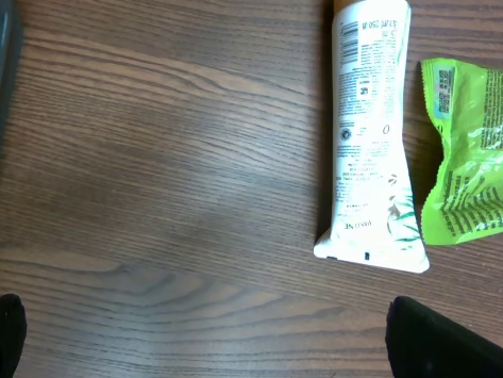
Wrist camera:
The green snack bag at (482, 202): how far in front of the fingers, along the direction the hand points in cm?
Answer: 16 cm
how much to nudge the hand left or right for the green snack bag
Measure in cm.
Answer: 21 cm right
How far should the end effector advance along its axis to be level with the white tube in cm?
Answer: 13 cm
How far to the left or right of where the gripper is pointing is the white tube in cm?
Answer: 12 cm right
